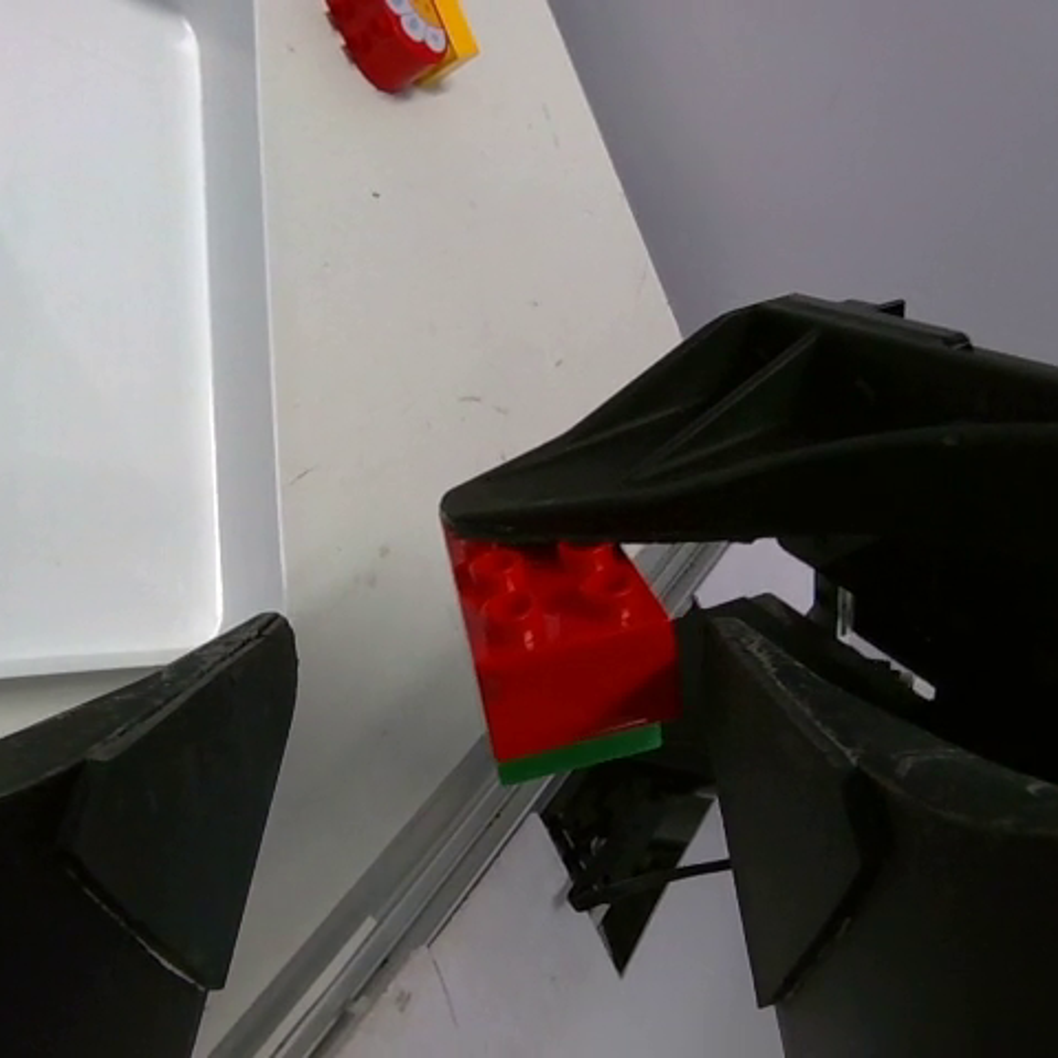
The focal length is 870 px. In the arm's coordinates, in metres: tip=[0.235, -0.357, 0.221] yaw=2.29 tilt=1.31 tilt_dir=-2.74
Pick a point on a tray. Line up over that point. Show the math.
Tray: pixel (84, 181)
Where the gripper would land: (494, 634)
Offset right in the picture ≈ -0.012 m
Offset up in the picture ≈ 0.185 m
Picture right, in the arm's axes = (cos(yaw), sin(yaw)) = (cos(2.29), sin(2.29)) = (-0.659, 0.752)
Picture up, in the arm's axes = (-sin(yaw), cos(yaw)) = (-0.752, -0.659)
Move = offset right × picture right + offset up × picture up = -0.012 × (-0.659, 0.752) + 0.185 × (-0.752, -0.659) = (-0.131, -0.131) m
New position = tip + move = (0.235, -0.357) + (-0.131, -0.131) = (0.104, -0.488) m
Length of the move = √((-0.131)² + (-0.131)²) = 0.185 m
Lined up already (within 0.02 m)? 0.185 ≥ 0.02, so no
